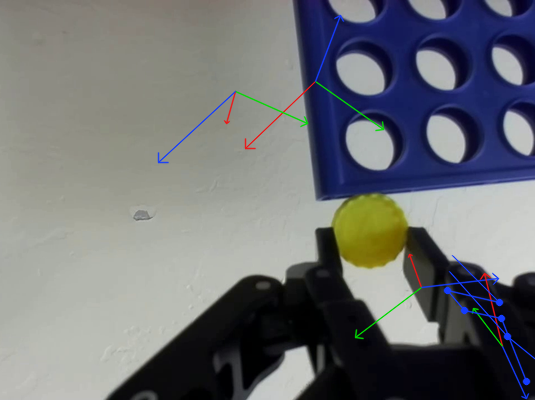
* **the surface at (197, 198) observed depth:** 0.358 metres
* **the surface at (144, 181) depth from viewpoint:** 0.352 metres
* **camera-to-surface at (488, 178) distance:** 0.166 metres
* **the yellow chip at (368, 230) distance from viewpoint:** 0.162 metres
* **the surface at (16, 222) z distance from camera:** 0.331 metres
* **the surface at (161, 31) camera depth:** 0.371 metres
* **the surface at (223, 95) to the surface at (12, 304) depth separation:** 0.050 metres
